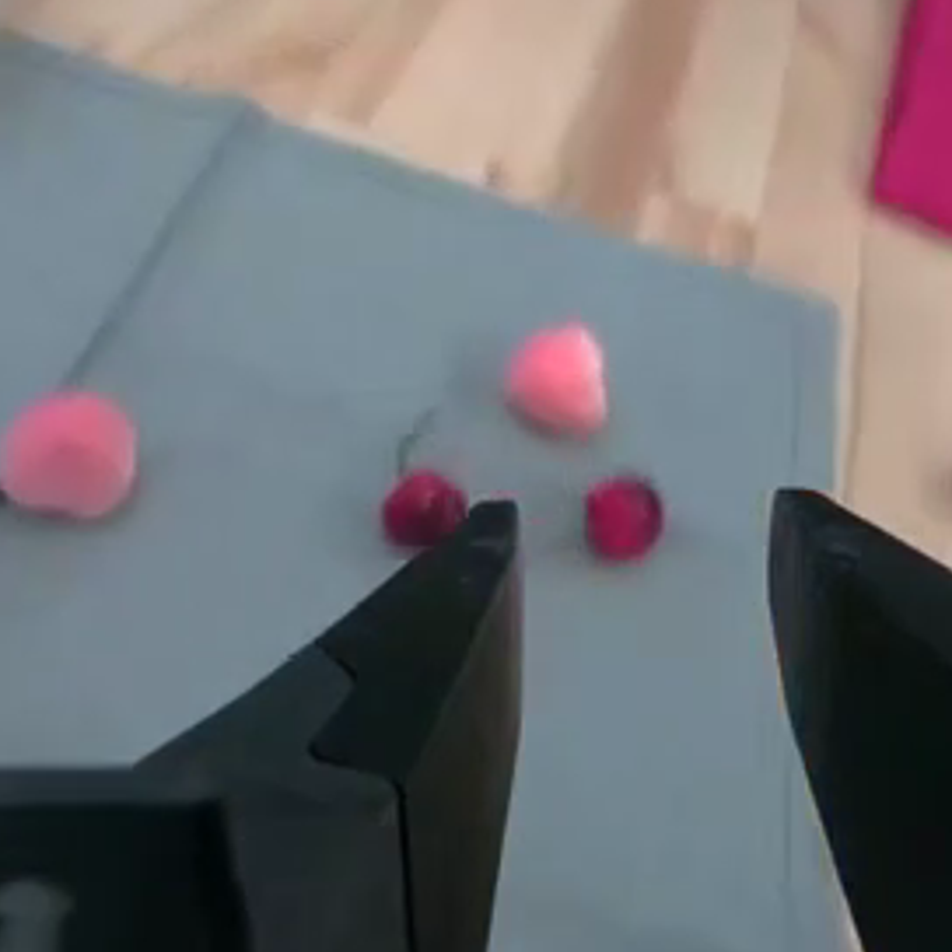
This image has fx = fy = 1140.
the small pink toy fruit at (x=71, y=439) grasp width: 0.03 m.
